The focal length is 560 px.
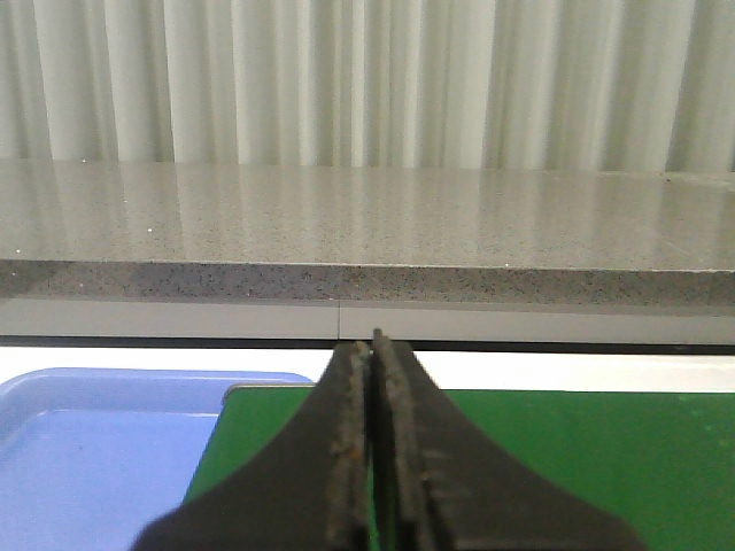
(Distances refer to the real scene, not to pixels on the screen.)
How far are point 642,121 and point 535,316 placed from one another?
2.037ft

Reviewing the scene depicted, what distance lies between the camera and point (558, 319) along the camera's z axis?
598 millimetres

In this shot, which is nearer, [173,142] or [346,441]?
[346,441]

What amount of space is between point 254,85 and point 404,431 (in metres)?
1.02

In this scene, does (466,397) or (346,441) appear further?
(466,397)

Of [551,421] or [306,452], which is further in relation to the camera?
[551,421]

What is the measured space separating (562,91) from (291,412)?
87.7 centimetres

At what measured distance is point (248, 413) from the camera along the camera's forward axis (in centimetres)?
36.2

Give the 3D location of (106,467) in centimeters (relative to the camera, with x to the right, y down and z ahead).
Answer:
(-18.8, 15.7, 40.8)

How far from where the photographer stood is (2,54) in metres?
1.01

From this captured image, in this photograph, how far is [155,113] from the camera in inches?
41.83

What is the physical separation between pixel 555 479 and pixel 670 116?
2.964ft

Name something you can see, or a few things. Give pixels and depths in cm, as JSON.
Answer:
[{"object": "blue tray", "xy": [91, 459], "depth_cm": 41.6}]

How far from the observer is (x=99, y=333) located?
23.52 inches

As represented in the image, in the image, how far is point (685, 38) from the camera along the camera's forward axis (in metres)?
0.97

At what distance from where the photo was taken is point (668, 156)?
3.423 feet

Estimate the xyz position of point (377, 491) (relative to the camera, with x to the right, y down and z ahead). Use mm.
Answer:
(2, 46, 108)

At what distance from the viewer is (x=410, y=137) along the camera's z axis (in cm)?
105.0
